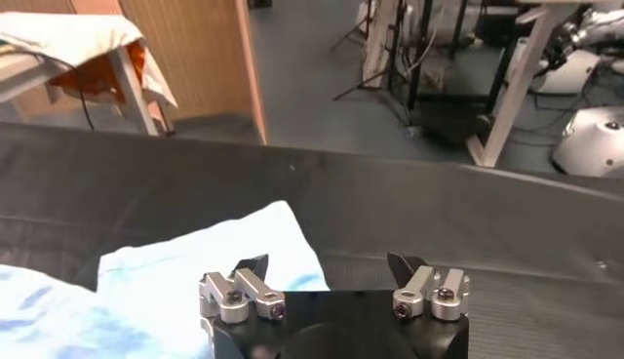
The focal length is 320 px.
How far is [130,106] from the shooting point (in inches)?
40.86

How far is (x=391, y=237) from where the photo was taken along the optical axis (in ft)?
0.92

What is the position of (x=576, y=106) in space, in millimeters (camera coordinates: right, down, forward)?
(1716, -508, 2070)

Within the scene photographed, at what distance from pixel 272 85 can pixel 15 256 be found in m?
2.31

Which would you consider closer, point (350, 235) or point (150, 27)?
point (350, 235)

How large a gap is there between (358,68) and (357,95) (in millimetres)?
467

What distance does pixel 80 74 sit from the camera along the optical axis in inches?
36.43

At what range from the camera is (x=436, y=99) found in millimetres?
2079

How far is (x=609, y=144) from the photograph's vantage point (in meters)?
1.32

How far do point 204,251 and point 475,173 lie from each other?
0.28m

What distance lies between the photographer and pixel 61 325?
0.721 feet

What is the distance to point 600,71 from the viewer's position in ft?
7.87

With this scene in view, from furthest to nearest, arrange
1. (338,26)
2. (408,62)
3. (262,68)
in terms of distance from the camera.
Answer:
(338,26) > (262,68) > (408,62)

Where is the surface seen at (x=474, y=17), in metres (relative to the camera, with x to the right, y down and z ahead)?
(1.640, -1.711, 3.242)

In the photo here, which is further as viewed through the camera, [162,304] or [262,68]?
[262,68]

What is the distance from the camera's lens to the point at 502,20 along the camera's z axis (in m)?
2.91

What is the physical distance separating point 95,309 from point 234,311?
0.14m

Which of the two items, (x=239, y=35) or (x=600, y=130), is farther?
(x=239, y=35)

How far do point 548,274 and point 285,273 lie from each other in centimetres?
20.8

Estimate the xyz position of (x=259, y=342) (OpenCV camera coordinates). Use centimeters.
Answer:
(-2.3, 6.9, 13.9)

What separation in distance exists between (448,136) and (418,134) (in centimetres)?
16.4

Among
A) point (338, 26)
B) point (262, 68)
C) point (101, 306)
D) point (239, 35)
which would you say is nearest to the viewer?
point (101, 306)

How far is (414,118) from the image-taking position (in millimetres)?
1902
